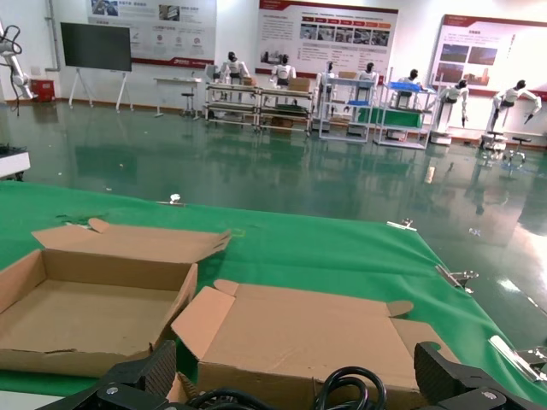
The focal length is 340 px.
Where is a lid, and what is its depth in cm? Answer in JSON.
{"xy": [133, 243], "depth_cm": 62.0}
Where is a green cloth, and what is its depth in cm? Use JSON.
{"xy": [352, 258], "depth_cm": 68.1}
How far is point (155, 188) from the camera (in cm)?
325.2
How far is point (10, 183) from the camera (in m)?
0.919
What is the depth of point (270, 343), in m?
0.384
